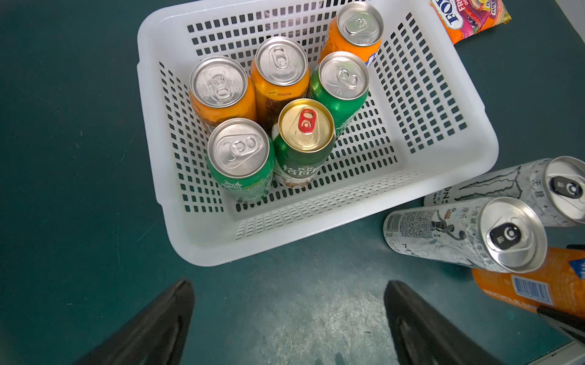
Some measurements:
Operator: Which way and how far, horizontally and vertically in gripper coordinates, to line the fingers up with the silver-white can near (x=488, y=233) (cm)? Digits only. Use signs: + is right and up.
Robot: [15.5, -2.1]
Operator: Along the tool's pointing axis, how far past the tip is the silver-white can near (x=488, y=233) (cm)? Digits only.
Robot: 6.1
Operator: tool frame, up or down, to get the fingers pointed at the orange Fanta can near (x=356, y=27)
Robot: up
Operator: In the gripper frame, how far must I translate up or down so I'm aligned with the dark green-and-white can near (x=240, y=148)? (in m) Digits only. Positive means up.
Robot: 0.026
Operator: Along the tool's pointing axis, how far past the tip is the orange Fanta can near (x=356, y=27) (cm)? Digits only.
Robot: 20.6
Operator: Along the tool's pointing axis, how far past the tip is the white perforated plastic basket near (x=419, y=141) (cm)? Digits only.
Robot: 22.3
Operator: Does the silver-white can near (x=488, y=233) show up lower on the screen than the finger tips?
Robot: no
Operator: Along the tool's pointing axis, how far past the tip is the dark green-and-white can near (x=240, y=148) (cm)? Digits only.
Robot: 11.2
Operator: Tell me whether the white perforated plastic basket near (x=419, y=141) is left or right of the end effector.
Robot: right
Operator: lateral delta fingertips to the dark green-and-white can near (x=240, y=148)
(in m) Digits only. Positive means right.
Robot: -0.043
